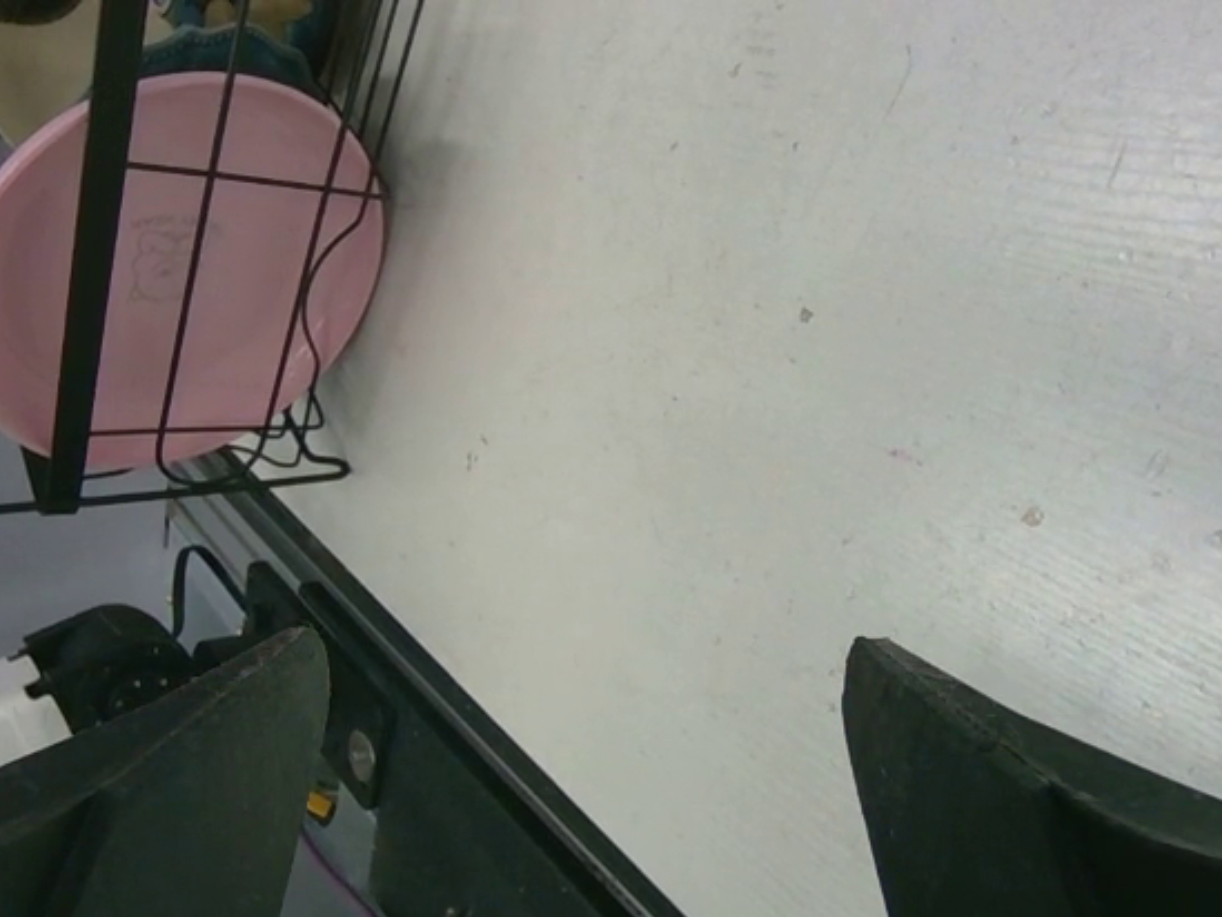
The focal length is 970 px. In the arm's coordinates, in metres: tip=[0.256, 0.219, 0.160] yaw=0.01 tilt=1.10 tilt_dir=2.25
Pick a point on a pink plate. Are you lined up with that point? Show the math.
Pink plate: pixel (279, 143)
Spot straight below the gripper: (1051, 565)
Gap right in the picture ≈ -0.292 m
Gap up in the picture ≈ 0.156 m
Picture right, in the arm's axes = (cos(yaw), sin(yaw)) = (cos(0.01), sin(0.01)) = (1.000, 0.010)
Picture up, in the arm's axes = (-sin(yaw), cos(yaw)) = (-0.010, 1.000)
Move = gap right * picture right + gap up * picture up = -0.292 * (1.000, 0.010) + 0.156 * (-0.010, 1.000) = (-0.294, 0.153) m
Goal = tip + move = (0.256, 0.219) + (-0.294, 0.153) = (-0.038, 0.372) m
Length of the move = sqrt((-0.294)^2 + 0.153^2) = 0.331 m
Lined up (within 0.02 m)? 0.331 >= 0.02, so no
